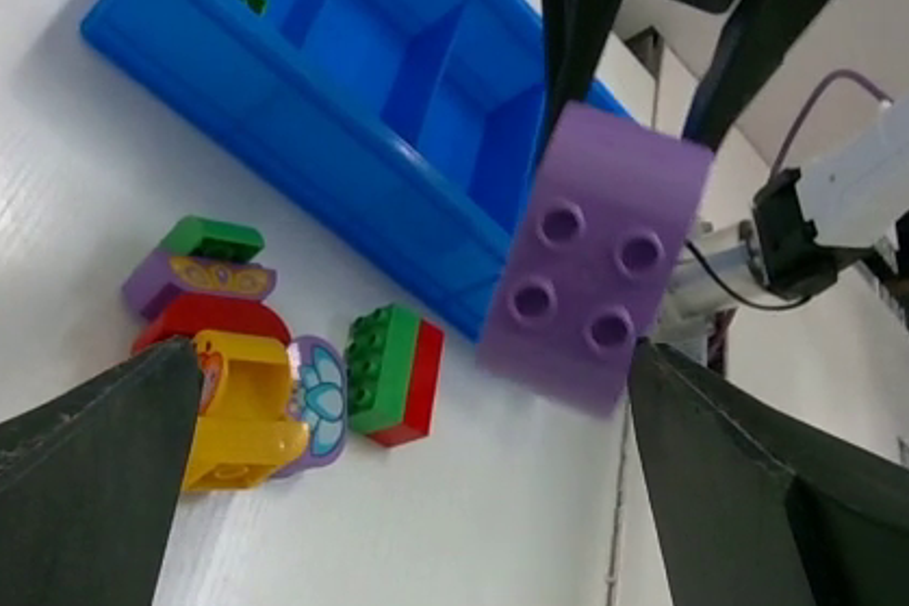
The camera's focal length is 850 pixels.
### Should the camera pan left to bring the blue tray near (302,5) to the centre of the shot? Return JSON.
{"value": "yes"}

### To move the view from the purple lego near (617,190) over to the green lego near (380,355), should the camera pan left or right? Return JSON.
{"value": "left"}

### If one sentence says the purple lego near (617,190) is not left of centre and another says the purple lego near (617,190) is not right of centre, which sentence is correct, the second or the first? Return JSON.
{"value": "the first"}

### In a depth map coloured red for near and blue for far, would the green lego near (380,355) be bluer than the purple lego near (617,190)? Return JSON.
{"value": "yes"}

